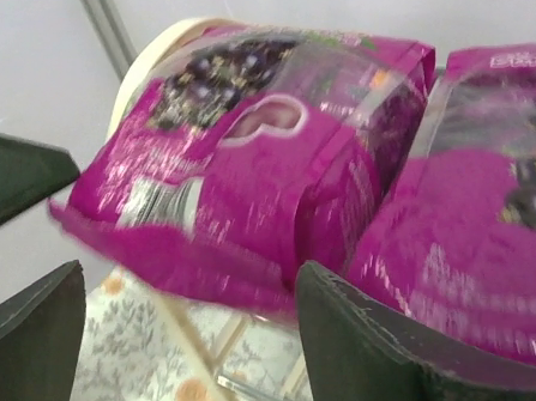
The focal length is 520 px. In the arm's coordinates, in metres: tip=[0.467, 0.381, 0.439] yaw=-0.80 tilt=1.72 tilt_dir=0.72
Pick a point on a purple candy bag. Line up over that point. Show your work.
Purple candy bag: at (238, 177)
Where the gripper would land: (206, 304)
Error right in the picture ≈ 0.015 m
Error up in the picture ≈ 0.044 m
Picture right, in the arm's axes = (cos(yaw), sin(yaw)) = (cos(-0.80), sin(-0.80)) = (0.697, -0.717)
Picture up, in the arm's axes = (-sin(yaw), cos(yaw)) = (0.717, 0.697)
Move = error right × picture right + error up × picture up = 0.015 × (0.697, -0.717) + 0.044 × (0.717, 0.697) = (0.042, 0.020) m
Goal = tip + move = (0.467, 0.381) + (0.042, 0.020) = (0.509, 0.401) m
Distance to move = √(0.042² + 0.020²) = 0.047 m
Lined up before the move (within 0.02 m)? 0.047 ≥ 0.02, so no
